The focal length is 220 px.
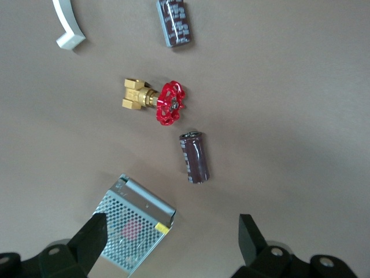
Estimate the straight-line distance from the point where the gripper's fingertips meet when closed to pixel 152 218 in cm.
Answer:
15.1

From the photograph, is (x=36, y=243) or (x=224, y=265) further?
(x=36, y=243)

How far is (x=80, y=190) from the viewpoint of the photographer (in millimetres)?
349

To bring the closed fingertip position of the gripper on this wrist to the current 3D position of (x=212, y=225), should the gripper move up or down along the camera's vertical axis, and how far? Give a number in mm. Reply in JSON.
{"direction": "down", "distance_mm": 65}

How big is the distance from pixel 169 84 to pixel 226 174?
0.143 metres

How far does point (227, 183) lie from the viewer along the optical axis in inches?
12.26

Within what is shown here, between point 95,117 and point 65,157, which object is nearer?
point 95,117

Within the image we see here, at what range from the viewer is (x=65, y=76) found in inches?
11.70

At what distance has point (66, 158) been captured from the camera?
13.19 inches

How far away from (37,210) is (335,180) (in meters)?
0.456

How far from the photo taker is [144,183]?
12.99 inches

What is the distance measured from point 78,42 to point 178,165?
0.662ft

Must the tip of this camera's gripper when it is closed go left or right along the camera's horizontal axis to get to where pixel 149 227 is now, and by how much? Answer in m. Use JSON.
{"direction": "left", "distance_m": 0.041}

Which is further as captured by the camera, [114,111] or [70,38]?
[114,111]

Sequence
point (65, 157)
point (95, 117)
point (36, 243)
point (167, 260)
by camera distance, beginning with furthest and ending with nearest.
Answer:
1. point (36, 243)
2. point (167, 260)
3. point (65, 157)
4. point (95, 117)

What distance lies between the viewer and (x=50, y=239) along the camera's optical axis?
1.276 feet

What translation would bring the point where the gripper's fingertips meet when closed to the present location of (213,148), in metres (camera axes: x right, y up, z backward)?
(0.046, 0.052, -0.135)

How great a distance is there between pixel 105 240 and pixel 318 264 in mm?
124

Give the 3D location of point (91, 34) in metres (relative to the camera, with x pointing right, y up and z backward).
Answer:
(-0.118, 0.133, -0.276)

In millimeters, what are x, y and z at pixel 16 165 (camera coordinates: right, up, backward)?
(-270, -38, -351)

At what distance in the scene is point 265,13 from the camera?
0.244 metres

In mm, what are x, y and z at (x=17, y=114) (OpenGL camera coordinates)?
(-247, 39, -324)

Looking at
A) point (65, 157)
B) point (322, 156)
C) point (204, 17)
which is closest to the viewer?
point (204, 17)

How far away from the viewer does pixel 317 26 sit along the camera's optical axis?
24.1 cm

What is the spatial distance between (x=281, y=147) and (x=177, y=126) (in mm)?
138

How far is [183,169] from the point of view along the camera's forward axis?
314 mm

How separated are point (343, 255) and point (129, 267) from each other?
312mm
